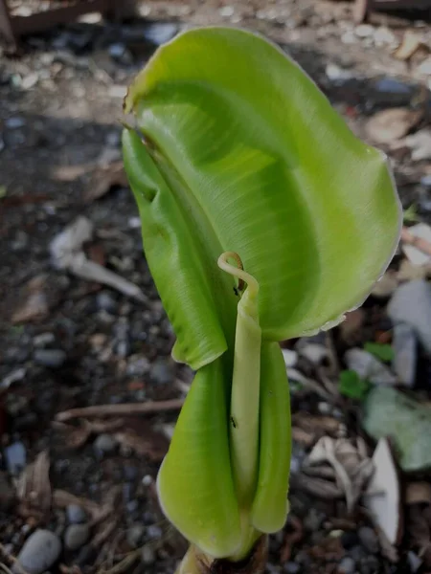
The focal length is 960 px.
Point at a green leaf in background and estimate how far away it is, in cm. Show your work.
Position in the image: (253, 190)
Edge pixels: (184, 33), (316, 328)
Span in pixels = sqrt((316 - 184)^2 + (328 - 33)^2) = 323 px
True span ≈ 13.5 cm
Depth = focal length * true span / span in pixels = 960 * 13.5 / 323 = 40.1 cm
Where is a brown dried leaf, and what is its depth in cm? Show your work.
Position in the image: (35, 488)
Edge pixels: (31, 516), (42, 451)
Span in pixels = sqrt((42 - 31)^2 + (516 - 451)^2) = 66 px
True span ≈ 4.1 cm
Depth = focal length * true span / span in pixels = 960 * 4.1 / 66 = 59.6 cm
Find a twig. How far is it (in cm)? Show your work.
Position in the image: (121, 409)
Edge pixels: (56, 415), (182, 404)
Span in pixels = sqrt((182 - 56)^2 + (415 - 404)^2) = 126 px
True span ≈ 8.6 cm
Depth = focal length * true span / span in pixels = 960 * 8.6 / 126 = 65.5 cm
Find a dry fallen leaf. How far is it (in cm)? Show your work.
Position in the image: (385, 494)
Edge pixels: (380, 438), (390, 543)
Span in pixels = sqrt((390 - 380)^2 + (543 - 438)^2) = 105 px
True span ≈ 6.6 cm
Depth = focal length * true span / span in pixels = 960 * 6.6 / 105 = 60.3 cm
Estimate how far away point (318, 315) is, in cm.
37.8
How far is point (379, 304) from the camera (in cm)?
73.7
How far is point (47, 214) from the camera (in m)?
0.83
